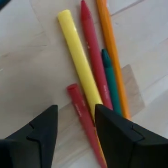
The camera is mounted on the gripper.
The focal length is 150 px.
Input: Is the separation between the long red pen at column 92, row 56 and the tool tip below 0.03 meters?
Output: No.
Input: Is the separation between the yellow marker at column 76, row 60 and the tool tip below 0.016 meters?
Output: No.
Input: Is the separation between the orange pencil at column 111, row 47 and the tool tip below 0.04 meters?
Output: No.
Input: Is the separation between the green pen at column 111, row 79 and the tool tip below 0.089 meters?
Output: Yes.
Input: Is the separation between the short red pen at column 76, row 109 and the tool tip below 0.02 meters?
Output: Yes.
